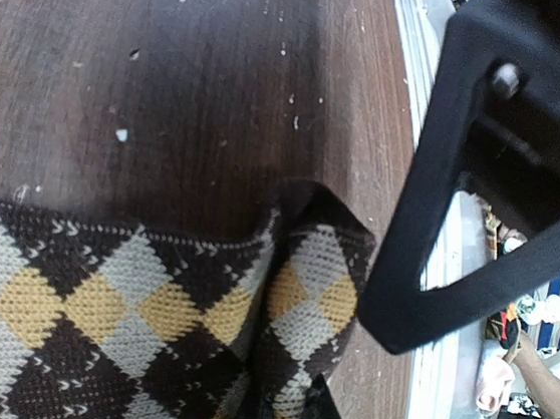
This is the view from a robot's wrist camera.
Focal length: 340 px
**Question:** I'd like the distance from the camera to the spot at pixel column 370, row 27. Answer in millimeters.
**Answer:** 198 mm.

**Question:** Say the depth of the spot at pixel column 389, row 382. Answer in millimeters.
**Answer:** 173 mm.

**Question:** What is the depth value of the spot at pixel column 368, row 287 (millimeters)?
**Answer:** 70 mm.

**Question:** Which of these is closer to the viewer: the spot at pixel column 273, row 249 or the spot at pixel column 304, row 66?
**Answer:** The spot at pixel column 273, row 249.

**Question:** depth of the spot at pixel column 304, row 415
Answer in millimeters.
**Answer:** 72 mm.

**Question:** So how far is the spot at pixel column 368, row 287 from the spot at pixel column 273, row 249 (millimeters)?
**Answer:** 29 mm.

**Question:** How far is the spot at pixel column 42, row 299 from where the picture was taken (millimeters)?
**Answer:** 52 mm.

